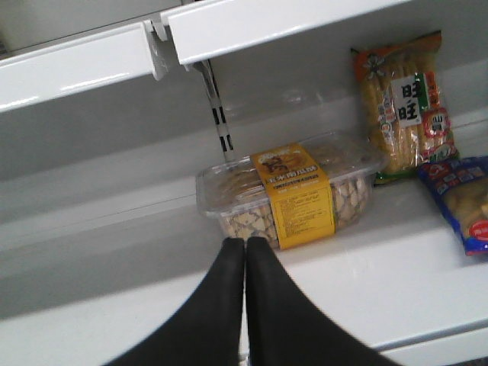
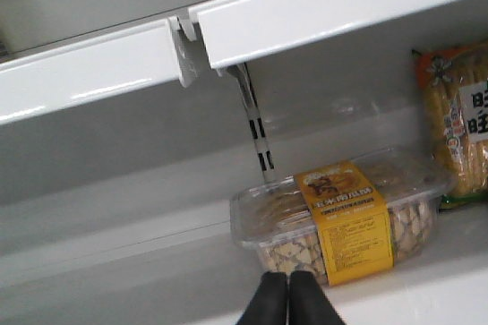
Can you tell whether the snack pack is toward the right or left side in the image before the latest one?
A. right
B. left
A
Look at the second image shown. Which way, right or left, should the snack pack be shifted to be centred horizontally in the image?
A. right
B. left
B
